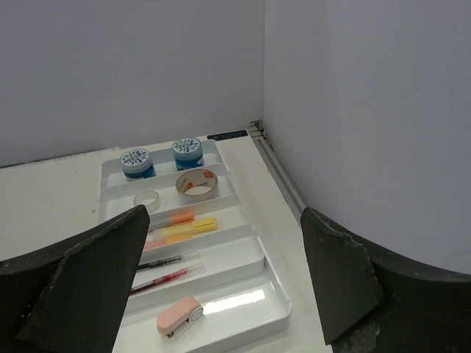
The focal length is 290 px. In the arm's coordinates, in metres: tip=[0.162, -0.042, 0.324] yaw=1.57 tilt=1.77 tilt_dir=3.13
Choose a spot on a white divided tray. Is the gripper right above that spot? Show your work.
White divided tray: pixel (239, 292)
Going straight down, the gripper lands: below the picture
Gap right in the picture ≈ -0.010 m
Gap up in the picture ≈ 0.127 m
Picture right, in the arm's axes = (cos(yaw), sin(yaw)) = (cos(1.57), sin(1.57)) = (0.001, 1.000)
Picture up, in the arm's axes = (-sin(yaw), cos(yaw)) = (-1.000, 0.001)
Move = gap right · picture right + gap up · picture up = -0.010 · (0.001, 1.000) + 0.127 · (-1.000, 0.001) = (-0.127, -0.010) m
Target = tip + move = (0.162, -0.042) + (-0.127, -0.010) = (0.035, -0.052) m
Distance to move = √((-0.127)² + (-0.010)²) = 0.127 m
Lined up (within 0.02 m)? 0.127 ≥ 0.02, so no
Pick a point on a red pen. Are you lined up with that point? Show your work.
Red pen: pixel (195, 268)
Going straight down, the gripper lands: below the picture
Gap right in the picture ≈ -0.082 m
Gap up in the picture ≈ 0.166 m
Picture right, in the arm's axes = (cos(yaw), sin(yaw)) = (cos(1.57), sin(1.57)) = (0.001, 1.000)
Picture up, in the arm's axes = (-sin(yaw), cos(yaw)) = (-1.000, 0.001)
Move = gap right · picture right + gap up · picture up = -0.082 · (0.001, 1.000) + 0.166 · (-1.000, 0.001) = (-0.166, -0.082) m
Target = tip + move = (0.162, -0.042) + (-0.166, -0.082) = (-0.004, -0.124) m
Distance to move = √((-0.166)² + (-0.082)²) = 0.185 m
Lined up (within 0.02 m)? 0.185 ≥ 0.02, so no
